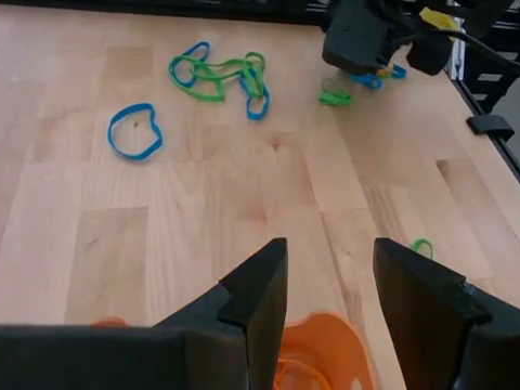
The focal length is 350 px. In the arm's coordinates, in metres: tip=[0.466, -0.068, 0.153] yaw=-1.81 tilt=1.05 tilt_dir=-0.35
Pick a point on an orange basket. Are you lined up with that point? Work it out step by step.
Orange basket: pixel (314, 352)
Going straight down, the gripper lands at: (274, 376)
Gap right in the image ≈ 0.022 m
Gap up in the image ≈ 0.010 m
Image right, in the arm's axes = (cos(yaw), sin(yaw)) = (cos(-1.81), sin(-1.81)) = (-0.237, -0.972)
Image up, in the arm's axes = (-sin(yaw), cos(yaw)) = (0.972, -0.237)
Move = gap right × image right + gap up × image up = 0.022 × (-0.237, -0.972) + 0.010 × (0.972, -0.237) = (0.005, -0.024) m
Goal = tip + move = (0.466, -0.068) + (0.005, -0.024) = (0.471, -0.092) m
Length of the move = √(0.005² + (-0.024)²) = 0.025 m
Lined up (within 0.02 m)? 0.025 ≥ 0.02, so no
